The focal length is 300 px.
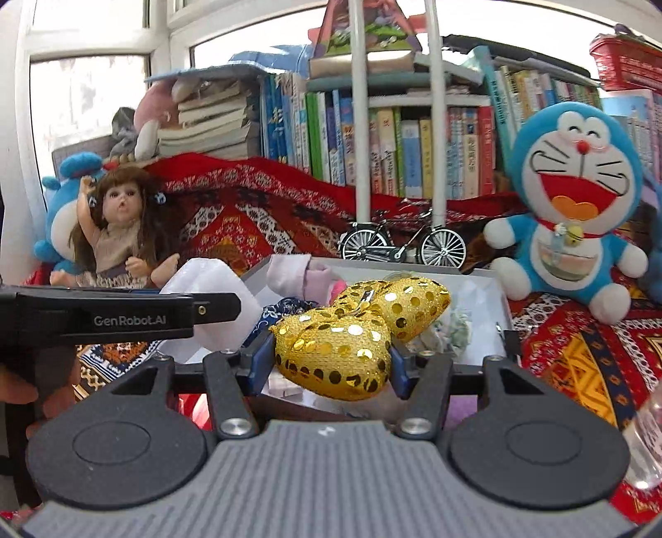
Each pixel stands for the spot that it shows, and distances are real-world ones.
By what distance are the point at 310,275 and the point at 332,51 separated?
39.2 cm

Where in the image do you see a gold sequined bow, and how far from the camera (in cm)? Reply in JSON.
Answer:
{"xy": [352, 331], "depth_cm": 12.2}

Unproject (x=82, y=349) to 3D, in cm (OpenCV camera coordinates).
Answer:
(-31.3, 11.0, 29.1)

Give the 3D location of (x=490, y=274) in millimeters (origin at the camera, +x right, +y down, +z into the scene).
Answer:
(193, 13, 329)

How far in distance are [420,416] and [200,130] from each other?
19.87 inches

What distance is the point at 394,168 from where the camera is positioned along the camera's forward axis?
44.6 cm

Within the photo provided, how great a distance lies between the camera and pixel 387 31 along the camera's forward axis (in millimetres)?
398

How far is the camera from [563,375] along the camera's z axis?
20.5 centimetres

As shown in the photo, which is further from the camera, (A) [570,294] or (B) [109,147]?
(B) [109,147]

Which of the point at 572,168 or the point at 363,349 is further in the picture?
the point at 572,168

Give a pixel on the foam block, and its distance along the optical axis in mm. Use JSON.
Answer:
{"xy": [209, 278], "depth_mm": 204}

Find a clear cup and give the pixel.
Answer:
(646, 439)

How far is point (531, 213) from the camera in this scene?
31.7cm

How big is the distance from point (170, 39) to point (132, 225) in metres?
0.63

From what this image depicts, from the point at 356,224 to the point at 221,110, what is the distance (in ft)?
0.98

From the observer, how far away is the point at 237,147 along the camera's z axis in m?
0.44

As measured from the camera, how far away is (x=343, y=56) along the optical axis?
0.40 metres

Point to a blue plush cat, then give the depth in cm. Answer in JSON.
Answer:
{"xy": [575, 207], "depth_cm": 24.4}

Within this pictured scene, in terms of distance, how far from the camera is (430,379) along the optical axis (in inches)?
3.07

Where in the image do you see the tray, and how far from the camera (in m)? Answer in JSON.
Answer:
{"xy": [492, 286], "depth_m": 0.318}

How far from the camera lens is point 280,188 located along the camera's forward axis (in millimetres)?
454
